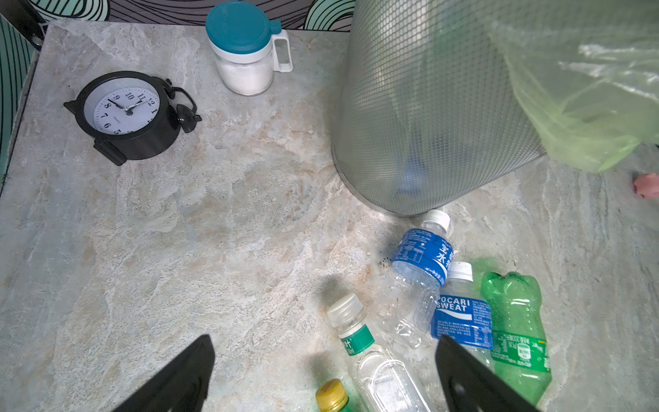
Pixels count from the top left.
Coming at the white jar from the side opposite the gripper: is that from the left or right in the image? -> left
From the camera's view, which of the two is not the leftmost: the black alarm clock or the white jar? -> the white jar
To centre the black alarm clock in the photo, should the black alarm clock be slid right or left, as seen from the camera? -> right
